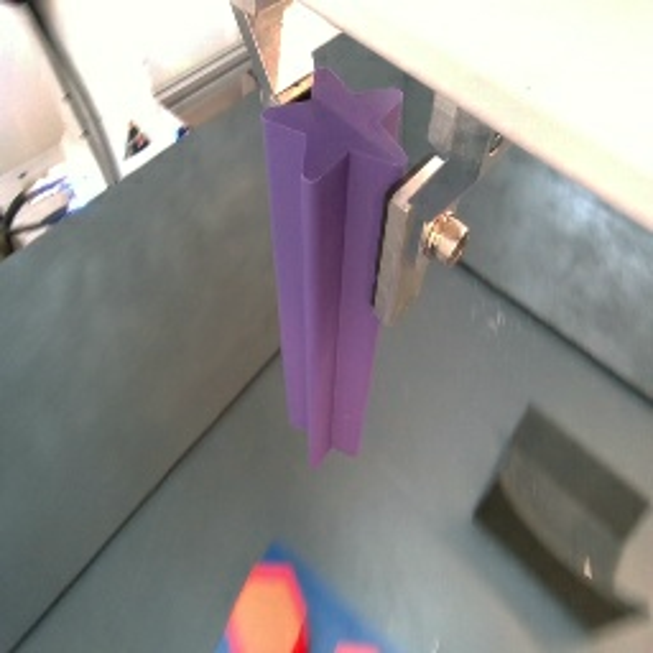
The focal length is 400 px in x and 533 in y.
Work out how far the spot at pixel column 559, row 394 is from the camera's viewpoint. No need to be exact. Spell it out. Answer: Eighteen inches
Work out how far the spot at pixel column 501, row 460 is from the camera's viewpoint. No need to be exact. Spell it out. Answer: Seventeen inches
Work out how far the spot at pixel column 59, row 182 is from the camera's viewpoint. No need to be exact. Spell it out. Answer: Twenty-two inches
Work out how far the spot at pixel column 233, row 406 is from the camera's viewpoint. No need to be exact. Spell it out. Answer: Eighteen inches
